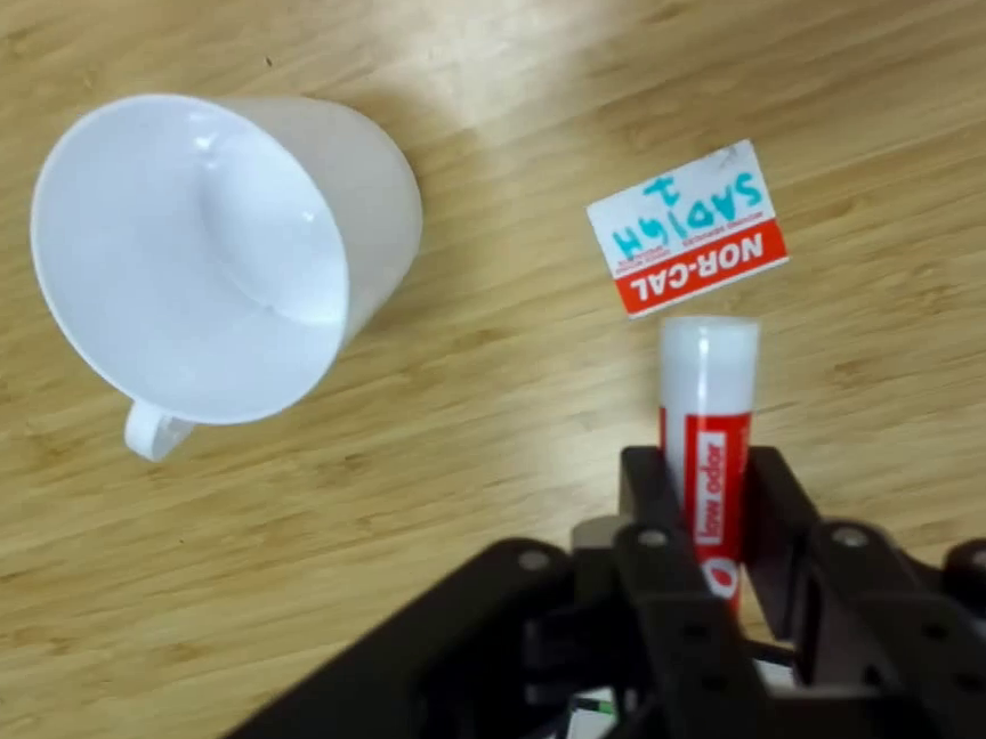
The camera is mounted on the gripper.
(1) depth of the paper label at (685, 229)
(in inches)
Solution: Around 10.1 inches
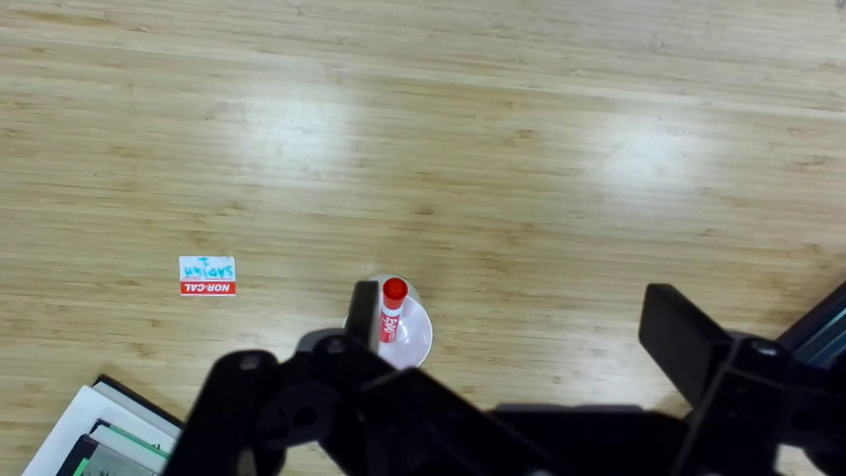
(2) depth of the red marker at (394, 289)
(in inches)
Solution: Around 13.8 inches
